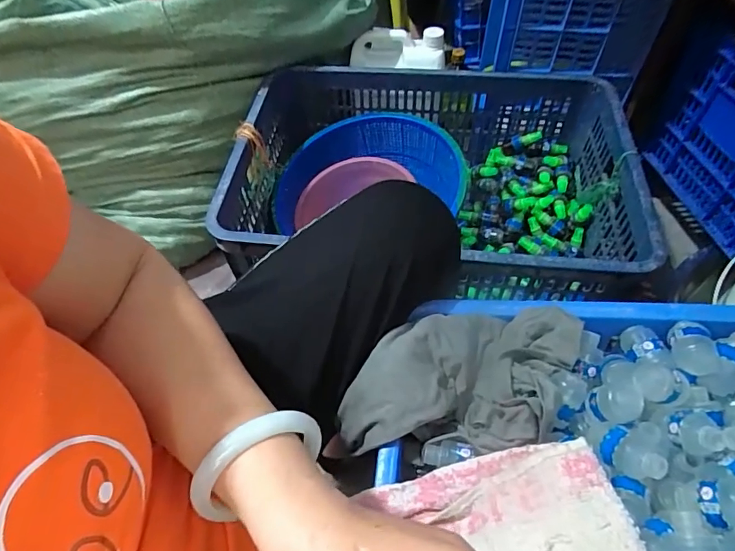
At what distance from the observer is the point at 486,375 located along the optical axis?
406mm

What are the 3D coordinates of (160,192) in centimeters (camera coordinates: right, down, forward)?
(-39.3, -15.8, 88.4)

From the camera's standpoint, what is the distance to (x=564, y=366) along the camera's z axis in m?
0.400

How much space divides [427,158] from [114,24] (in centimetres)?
56.9

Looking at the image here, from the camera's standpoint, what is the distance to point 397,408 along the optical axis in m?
0.391

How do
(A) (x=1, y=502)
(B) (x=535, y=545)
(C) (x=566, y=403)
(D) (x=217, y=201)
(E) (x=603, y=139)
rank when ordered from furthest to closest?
(E) (x=603, y=139) > (D) (x=217, y=201) > (C) (x=566, y=403) > (B) (x=535, y=545) > (A) (x=1, y=502)

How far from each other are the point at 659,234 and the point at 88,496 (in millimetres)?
659

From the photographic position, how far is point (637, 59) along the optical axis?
85.5 cm

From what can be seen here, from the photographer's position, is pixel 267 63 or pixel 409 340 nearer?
pixel 409 340

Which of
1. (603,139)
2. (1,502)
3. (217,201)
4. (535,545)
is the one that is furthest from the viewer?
(603,139)

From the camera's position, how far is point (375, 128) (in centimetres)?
91.6

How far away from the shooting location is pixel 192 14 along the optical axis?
69.8cm

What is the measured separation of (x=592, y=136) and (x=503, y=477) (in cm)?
70.9

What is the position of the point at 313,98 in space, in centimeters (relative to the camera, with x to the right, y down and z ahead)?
(-10.4, -34.0, 89.5)

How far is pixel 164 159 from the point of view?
0.847 m

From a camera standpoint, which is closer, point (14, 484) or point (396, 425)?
point (14, 484)

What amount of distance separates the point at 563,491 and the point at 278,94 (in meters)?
0.795

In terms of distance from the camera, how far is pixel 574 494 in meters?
0.306

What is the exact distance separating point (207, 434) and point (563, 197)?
0.759 m

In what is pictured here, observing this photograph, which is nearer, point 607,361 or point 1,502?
point 1,502

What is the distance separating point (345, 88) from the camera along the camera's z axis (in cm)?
87.5

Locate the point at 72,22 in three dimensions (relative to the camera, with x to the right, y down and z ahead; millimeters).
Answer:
(-437, -374, 690)

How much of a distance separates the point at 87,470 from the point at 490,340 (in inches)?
13.56
